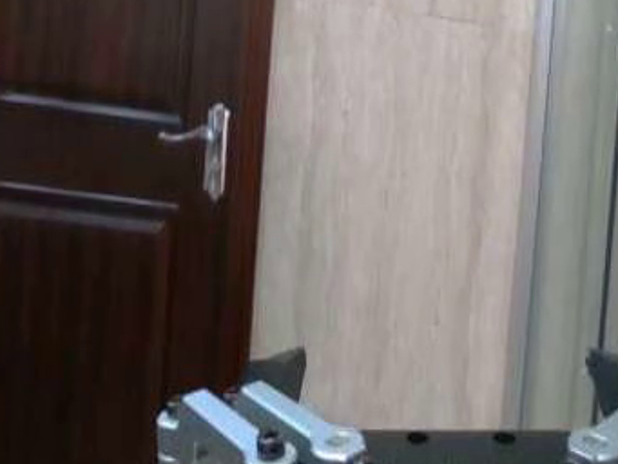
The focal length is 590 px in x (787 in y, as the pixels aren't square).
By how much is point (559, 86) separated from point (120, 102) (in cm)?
87.6

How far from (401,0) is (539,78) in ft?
0.944

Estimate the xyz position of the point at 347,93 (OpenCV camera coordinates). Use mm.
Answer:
(72, -199, 1119)

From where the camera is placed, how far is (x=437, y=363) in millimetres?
1126

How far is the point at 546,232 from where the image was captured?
106.0 cm

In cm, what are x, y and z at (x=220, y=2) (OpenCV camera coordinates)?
(-17.9, -35.2, 122.8)

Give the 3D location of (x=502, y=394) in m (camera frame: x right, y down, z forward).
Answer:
(0.372, 0.236, 1.106)

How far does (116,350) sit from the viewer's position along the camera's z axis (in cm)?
130.1

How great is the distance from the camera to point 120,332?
1.298m

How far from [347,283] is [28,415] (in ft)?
2.259

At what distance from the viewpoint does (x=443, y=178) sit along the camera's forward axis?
1106mm

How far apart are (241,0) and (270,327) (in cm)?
49.6

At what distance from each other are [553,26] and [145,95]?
82.1cm

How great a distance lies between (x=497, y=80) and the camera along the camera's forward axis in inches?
42.69

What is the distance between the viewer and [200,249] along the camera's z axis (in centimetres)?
126.5

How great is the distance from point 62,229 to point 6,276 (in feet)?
0.428

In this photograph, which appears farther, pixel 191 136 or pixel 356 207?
pixel 191 136

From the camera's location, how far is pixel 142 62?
125.8 centimetres

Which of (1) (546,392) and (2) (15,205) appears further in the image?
(2) (15,205)

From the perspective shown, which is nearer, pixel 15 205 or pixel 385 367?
pixel 385 367

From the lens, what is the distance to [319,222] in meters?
1.138
